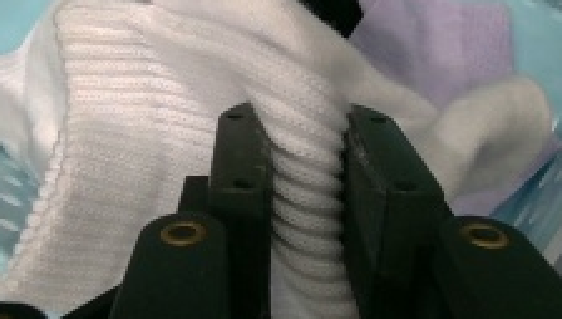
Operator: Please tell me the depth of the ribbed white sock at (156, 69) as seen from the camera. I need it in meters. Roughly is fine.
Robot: roughly 0.12 meters
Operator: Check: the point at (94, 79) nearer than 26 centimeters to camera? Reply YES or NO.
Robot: YES
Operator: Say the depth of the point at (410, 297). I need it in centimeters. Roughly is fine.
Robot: roughly 8 centimeters
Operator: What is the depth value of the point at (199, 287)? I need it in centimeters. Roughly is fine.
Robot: roughly 6 centimeters
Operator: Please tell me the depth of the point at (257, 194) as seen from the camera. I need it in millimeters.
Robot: roughly 76 millimeters
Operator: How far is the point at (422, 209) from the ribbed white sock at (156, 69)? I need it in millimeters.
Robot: roughly 74 millimeters
